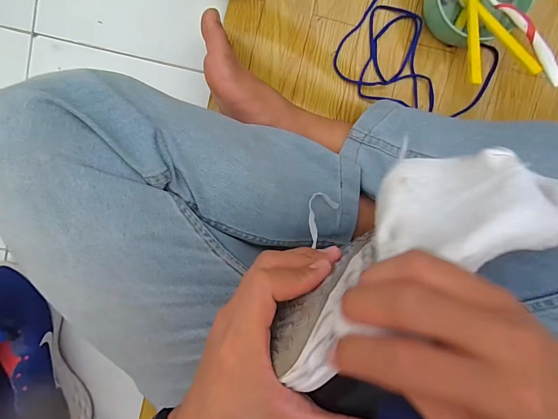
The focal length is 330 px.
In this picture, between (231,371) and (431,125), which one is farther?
(431,125)

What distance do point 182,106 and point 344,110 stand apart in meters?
0.224

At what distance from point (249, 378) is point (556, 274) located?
0.271 metres

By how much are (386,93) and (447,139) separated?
0.424ft

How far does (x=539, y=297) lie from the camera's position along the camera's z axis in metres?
0.289

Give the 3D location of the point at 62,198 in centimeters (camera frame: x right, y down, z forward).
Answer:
(-14.8, -0.8, 22.6)

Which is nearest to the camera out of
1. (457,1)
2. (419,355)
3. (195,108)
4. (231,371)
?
(419,355)

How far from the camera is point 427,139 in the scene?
337 mm

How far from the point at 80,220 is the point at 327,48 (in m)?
0.348

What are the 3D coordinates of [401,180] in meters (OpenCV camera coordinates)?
(0.088, -0.021, 0.238)

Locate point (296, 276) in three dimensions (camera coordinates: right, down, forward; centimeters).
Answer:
(1.0, 3.8, 19.6)

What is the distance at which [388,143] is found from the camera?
0.348 metres

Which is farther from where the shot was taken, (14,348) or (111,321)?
(14,348)

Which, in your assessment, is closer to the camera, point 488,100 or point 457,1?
point 457,1

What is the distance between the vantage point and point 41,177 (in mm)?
219

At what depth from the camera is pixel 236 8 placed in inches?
15.85

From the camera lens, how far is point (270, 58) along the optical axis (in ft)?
1.351

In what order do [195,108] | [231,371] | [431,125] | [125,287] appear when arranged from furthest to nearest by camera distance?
[431,125]
[195,108]
[125,287]
[231,371]

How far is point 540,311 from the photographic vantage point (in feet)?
0.942

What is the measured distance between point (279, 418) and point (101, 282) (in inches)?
6.41

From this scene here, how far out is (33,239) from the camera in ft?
0.775

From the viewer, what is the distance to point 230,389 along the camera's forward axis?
0.623ft

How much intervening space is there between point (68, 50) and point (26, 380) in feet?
1.380
